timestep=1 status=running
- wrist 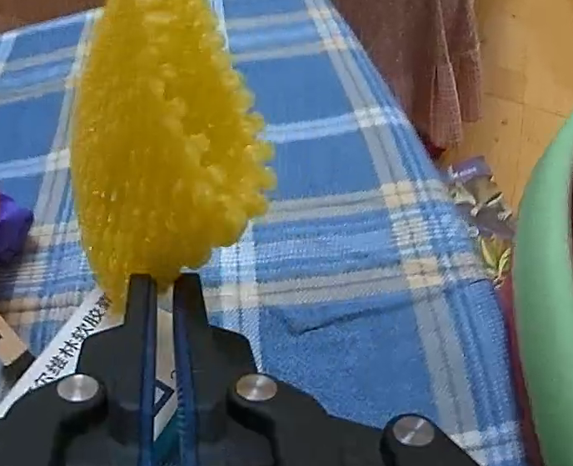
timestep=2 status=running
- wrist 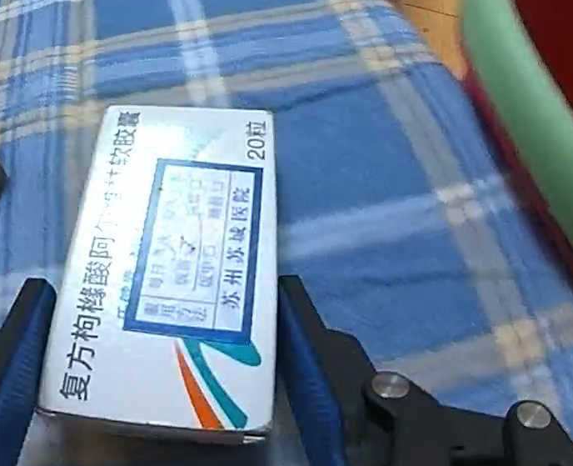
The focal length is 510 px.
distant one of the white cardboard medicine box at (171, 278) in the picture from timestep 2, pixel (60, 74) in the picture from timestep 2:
pixel (60, 74) in the picture from timestep 2
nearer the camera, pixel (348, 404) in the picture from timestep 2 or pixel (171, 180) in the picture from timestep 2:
pixel (348, 404) in the picture from timestep 2
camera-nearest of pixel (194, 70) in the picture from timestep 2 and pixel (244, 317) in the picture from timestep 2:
pixel (244, 317) in the picture from timestep 2
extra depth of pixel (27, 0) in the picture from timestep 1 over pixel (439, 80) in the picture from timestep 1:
19.4 cm
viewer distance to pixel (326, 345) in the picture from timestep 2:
9.9 cm
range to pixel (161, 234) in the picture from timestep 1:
10.8 cm
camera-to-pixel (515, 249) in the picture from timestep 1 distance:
16.8 cm
